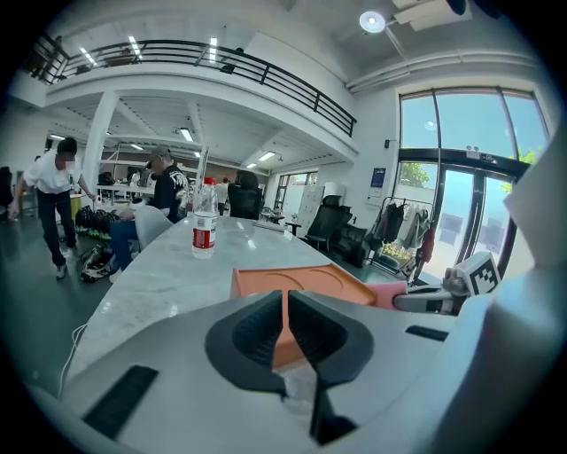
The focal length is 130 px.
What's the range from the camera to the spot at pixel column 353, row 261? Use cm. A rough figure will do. Maybe 262 cm.
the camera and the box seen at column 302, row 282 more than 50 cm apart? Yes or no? No.
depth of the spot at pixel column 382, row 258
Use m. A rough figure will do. That's 2.74 m.
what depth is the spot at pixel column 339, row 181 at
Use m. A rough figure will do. I'd say 3.43 m.
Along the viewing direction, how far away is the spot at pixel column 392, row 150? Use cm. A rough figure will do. 222 cm from the camera.
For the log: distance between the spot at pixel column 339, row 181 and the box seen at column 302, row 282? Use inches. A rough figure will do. About 149 in.
